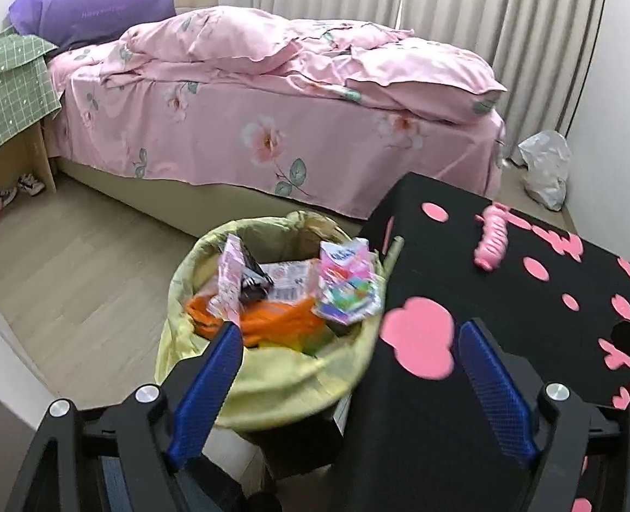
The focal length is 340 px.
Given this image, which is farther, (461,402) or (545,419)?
(461,402)

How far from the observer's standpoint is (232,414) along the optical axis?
23.2cm

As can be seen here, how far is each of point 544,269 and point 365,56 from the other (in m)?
0.52

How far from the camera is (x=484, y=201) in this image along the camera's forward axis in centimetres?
51.0

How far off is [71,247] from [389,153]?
1.19 metres

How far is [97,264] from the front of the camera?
1007 mm

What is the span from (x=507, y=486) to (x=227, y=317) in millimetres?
273

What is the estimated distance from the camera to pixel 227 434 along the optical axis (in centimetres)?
67.1

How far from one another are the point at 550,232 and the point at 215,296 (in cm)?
53.7

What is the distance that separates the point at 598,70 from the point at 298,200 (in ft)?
6.78

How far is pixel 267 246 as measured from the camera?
0.41 meters

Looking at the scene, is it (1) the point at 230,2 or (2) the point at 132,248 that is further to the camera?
(1) the point at 230,2

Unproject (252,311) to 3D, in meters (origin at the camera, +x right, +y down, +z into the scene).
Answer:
(-0.063, 0.056, 0.331)

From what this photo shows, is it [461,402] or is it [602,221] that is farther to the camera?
[602,221]

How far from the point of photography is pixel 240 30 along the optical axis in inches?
23.11

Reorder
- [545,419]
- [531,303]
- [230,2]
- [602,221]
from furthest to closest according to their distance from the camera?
[230,2] > [602,221] > [531,303] > [545,419]

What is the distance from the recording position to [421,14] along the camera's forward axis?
175.2cm

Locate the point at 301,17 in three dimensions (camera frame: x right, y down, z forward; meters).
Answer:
(-0.154, -1.836, 2.118)

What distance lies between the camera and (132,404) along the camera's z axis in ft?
0.23

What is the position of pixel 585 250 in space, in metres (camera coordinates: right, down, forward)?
(0.488, -0.003, 0.461)

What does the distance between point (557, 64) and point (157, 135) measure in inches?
92.46

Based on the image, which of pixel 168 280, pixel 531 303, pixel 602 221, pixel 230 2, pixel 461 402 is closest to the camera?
pixel 461 402

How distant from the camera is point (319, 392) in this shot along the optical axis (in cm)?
25.3
